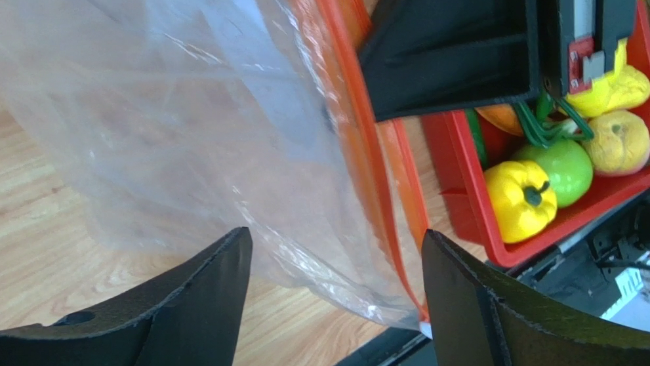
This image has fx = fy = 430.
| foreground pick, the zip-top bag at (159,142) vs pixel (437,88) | pixel (437,88) |
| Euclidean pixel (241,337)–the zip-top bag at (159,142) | 18.1 centimetres |
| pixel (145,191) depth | 34.8 centimetres |
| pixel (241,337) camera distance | 37.5 centimetres |
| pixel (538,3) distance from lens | 13.3 centimetres |
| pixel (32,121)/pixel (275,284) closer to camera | pixel (32,121) |
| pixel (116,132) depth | 34.1 centimetres |
